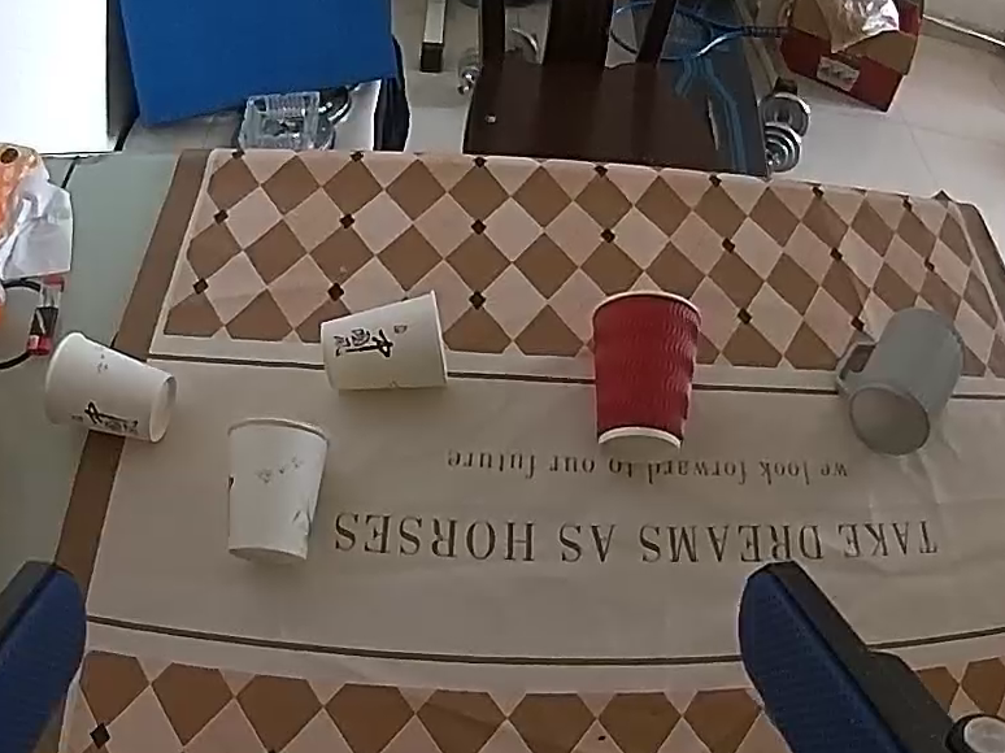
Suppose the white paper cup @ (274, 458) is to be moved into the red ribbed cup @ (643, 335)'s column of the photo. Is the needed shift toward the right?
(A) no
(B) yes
(B)
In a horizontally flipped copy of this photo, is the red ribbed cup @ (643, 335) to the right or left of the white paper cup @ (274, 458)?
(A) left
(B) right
(A)
